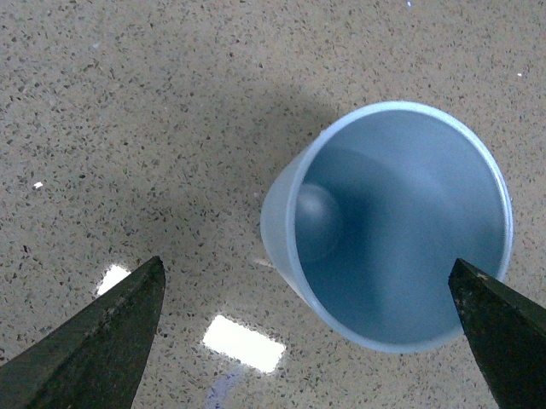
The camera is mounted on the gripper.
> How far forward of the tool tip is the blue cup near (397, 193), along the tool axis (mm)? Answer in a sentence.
Moving straight along its axis, the tool tip reaches the level of the blue cup near (397, 193) after 65 mm.
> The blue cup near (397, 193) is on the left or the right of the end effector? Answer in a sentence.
With respect to the fingers, the blue cup near (397, 193) is located on the right.
